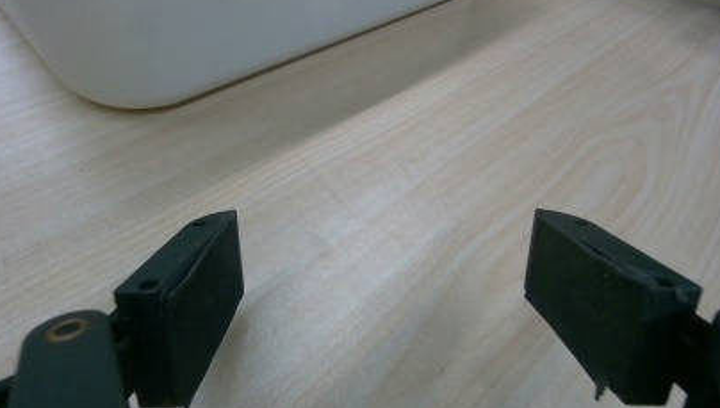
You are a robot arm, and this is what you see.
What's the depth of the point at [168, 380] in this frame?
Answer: 6.3cm.
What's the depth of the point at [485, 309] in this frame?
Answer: 12.5cm.
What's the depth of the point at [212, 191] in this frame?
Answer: 13.3cm.
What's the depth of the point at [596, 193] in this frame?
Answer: 16.5cm.
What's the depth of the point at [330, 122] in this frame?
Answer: 16.4cm.
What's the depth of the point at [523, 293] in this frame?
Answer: 13.1cm.
